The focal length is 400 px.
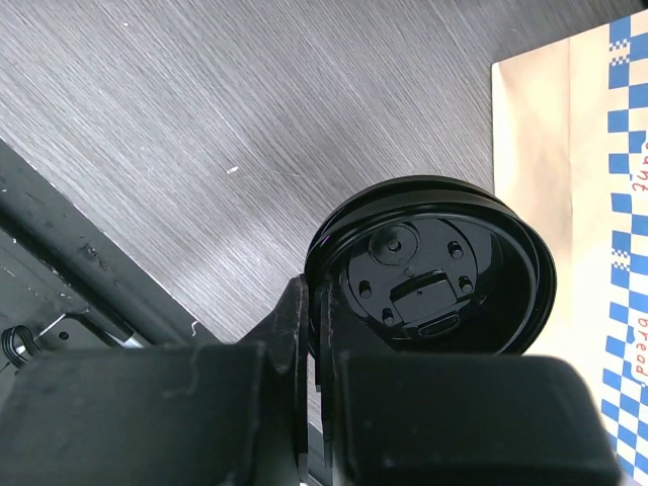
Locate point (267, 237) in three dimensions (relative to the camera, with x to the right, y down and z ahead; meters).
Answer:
(-0.043, -0.004, 0.299)

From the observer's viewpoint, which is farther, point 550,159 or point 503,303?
point 550,159

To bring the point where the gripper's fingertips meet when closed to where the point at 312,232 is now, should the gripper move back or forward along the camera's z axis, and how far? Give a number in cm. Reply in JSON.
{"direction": "forward", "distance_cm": 15.6}

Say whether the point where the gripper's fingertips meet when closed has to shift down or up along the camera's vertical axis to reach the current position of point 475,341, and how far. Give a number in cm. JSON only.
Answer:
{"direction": "down", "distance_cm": 2.0}

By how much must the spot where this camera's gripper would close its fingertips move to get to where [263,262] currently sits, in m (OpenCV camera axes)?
(-0.044, -0.003, 0.153)

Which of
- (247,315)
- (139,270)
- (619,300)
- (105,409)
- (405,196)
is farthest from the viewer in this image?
(247,315)

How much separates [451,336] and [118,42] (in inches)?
10.34

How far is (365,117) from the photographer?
29.5 cm

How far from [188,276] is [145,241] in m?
0.040

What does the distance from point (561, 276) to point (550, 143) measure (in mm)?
94

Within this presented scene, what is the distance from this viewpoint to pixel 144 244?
281 mm

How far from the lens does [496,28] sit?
30.1 cm

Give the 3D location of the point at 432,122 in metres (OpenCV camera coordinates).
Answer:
(0.083, -0.094, 0.307)

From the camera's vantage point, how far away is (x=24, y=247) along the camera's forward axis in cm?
26.5

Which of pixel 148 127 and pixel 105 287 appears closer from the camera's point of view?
pixel 148 127

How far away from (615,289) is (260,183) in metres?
0.243

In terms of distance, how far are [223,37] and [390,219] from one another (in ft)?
0.682

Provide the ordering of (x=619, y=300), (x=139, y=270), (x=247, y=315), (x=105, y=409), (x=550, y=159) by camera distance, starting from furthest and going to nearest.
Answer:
(x=247, y=315), (x=139, y=270), (x=550, y=159), (x=619, y=300), (x=105, y=409)

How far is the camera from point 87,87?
0.252 metres

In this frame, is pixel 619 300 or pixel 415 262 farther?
pixel 619 300

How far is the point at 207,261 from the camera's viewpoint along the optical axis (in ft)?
0.961

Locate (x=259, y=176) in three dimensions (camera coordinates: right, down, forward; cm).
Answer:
(-4.8, -4.8, 28.8)

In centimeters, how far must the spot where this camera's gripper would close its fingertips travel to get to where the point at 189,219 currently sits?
16.8

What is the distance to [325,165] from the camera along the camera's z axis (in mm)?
296

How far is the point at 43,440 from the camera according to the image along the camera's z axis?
3.0cm

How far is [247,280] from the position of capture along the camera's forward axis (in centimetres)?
30.3
